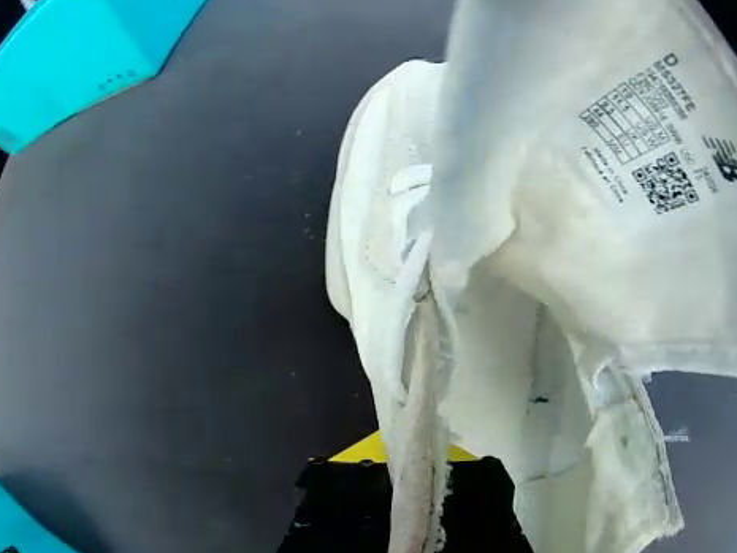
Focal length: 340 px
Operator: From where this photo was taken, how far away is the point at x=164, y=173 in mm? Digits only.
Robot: 185
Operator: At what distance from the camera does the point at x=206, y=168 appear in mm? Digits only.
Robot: 183
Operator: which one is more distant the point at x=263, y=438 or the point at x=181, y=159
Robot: point at x=181, y=159
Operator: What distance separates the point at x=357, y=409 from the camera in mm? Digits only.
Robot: 151
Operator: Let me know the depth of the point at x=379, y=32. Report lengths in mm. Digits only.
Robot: 202
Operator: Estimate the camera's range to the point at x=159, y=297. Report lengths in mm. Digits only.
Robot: 168
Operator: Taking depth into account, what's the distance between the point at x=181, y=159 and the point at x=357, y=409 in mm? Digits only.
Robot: 187
